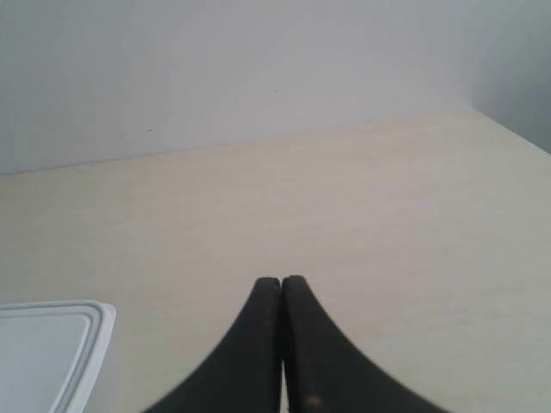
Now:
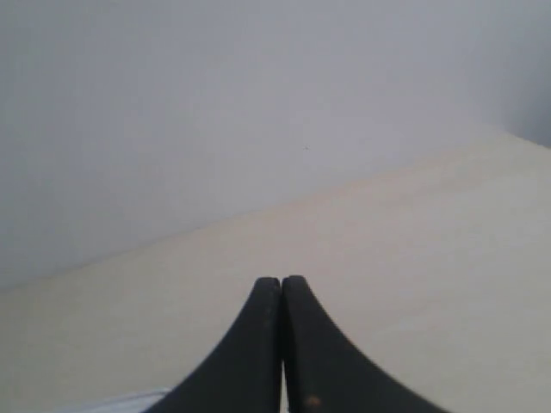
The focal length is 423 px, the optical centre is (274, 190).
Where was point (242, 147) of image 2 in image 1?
[207, 75]
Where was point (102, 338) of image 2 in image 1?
[30, 249]
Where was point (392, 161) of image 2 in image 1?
[356, 118]
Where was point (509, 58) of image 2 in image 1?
[487, 34]
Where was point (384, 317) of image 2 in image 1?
[324, 264]
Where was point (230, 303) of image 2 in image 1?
[173, 232]
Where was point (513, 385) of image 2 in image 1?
[434, 339]
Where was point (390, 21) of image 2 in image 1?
out of view
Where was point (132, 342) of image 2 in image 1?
[63, 257]
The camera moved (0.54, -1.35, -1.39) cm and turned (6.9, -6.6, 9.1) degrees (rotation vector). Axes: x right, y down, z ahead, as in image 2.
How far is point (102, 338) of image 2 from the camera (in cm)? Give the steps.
Same point in image 1: (30, 249)
Lens distortion: small
Corrected for the turn = (30, 249) rotated by (-6.9, 6.6, -9.1) degrees = (101, 331)
Disparity in y = 331 - 338 = -7 px, too small to triangulate
Depth ≈ 52.9 cm
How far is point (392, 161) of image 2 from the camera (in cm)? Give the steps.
Same point in image 1: (356, 118)
Lens distortion: small
Corrected for the turn = (356, 118) rotated by (-6.9, 6.6, -9.1) degrees = (397, 152)
Disparity in y = 152 - 161 = -9 px, too small to triangulate
Depth ≈ 72.3 cm
